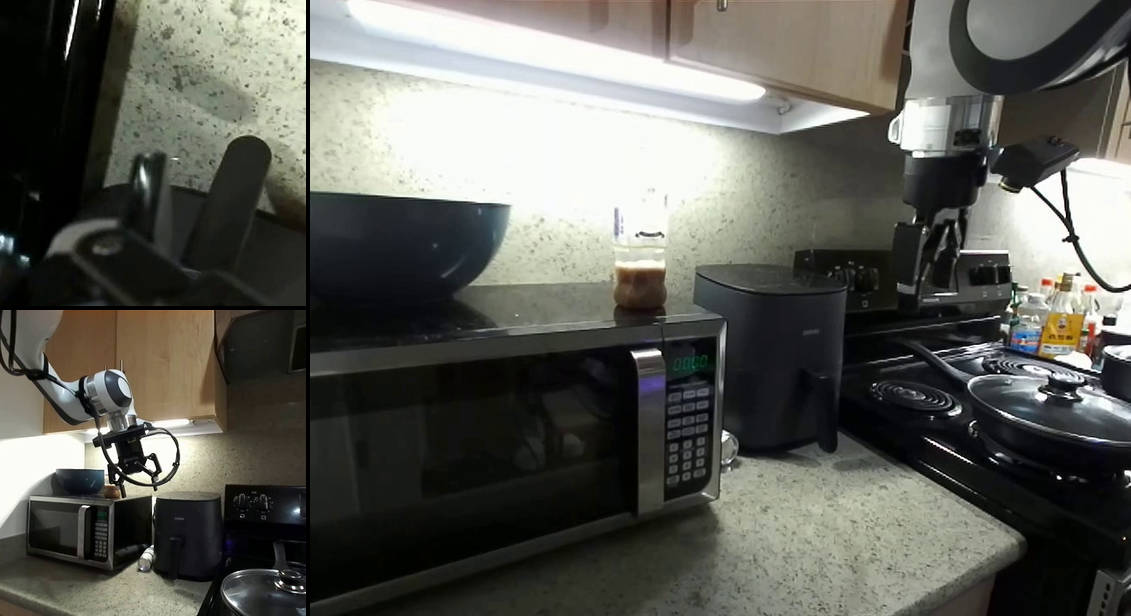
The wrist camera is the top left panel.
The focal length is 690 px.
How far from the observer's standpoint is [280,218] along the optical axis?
0.537 m

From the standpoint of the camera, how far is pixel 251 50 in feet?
1.559

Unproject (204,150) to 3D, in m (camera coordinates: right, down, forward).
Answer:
(0.040, -0.002, 0.529)

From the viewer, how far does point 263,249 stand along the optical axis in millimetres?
493

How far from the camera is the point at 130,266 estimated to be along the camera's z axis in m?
0.113

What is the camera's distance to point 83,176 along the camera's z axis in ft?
1.857

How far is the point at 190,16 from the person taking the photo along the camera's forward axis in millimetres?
479

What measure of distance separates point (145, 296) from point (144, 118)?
0.431m

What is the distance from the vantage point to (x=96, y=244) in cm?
11.8

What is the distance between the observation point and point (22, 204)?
554 mm

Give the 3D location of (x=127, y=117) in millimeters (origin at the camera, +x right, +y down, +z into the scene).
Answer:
(-19, -28, 536)

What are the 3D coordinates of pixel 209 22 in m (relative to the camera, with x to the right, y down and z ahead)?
(0.040, -0.092, 0.476)

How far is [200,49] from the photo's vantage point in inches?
19.22
